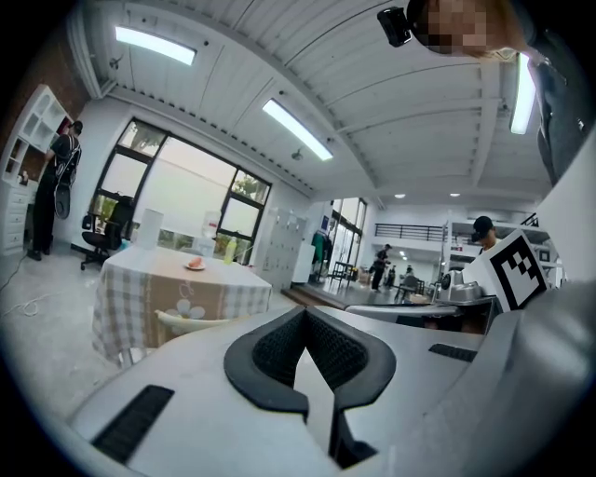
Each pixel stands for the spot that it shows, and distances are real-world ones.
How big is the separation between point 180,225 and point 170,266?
2.455 metres

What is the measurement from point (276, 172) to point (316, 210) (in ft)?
5.097

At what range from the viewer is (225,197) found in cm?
276.3

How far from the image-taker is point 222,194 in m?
2.709

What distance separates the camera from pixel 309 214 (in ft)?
12.736

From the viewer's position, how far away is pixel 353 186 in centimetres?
310.4

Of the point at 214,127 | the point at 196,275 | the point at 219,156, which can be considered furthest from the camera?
the point at 219,156

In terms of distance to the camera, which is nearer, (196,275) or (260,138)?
(196,275)

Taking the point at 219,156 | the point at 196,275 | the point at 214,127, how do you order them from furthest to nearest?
the point at 219,156, the point at 214,127, the point at 196,275

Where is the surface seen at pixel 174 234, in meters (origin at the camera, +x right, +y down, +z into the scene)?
(-2.415, -0.070, 2.158)

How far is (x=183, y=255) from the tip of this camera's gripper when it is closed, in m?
1.030

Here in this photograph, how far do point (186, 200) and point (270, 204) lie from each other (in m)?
1.795

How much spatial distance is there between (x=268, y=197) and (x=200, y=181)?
1.569 meters

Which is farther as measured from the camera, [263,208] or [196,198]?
[263,208]

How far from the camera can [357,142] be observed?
6.109 feet

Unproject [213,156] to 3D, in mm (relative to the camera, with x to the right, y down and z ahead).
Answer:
(-1851, -1740, 2457)

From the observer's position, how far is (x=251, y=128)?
6.687 feet

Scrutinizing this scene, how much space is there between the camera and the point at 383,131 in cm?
152.4

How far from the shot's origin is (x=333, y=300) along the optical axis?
254.6 centimetres

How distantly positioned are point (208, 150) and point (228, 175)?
70.3 centimetres

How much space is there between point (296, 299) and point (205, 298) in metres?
2.281

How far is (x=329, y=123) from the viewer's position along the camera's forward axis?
4.789 ft

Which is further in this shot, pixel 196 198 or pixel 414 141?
pixel 196 198

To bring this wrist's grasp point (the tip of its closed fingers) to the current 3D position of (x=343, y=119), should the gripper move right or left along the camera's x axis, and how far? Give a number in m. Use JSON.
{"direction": "right", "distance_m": 0.559}

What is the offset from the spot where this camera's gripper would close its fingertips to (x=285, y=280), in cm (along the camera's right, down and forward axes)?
(-35.7, 90.6, 294.2)

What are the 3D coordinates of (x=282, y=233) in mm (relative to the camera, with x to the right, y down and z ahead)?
(-387, -97, 2927)

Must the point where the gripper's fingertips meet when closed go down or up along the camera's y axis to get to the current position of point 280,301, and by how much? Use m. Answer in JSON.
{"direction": "down", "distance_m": 1.113}
